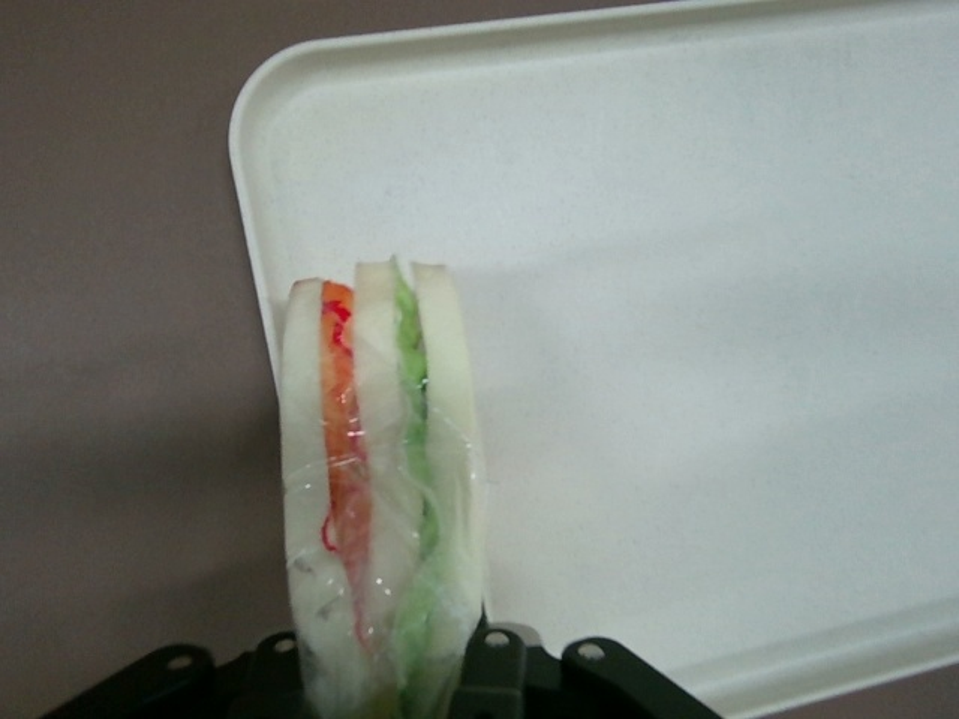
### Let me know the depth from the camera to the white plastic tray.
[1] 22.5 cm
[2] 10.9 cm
[1] 22.5 cm

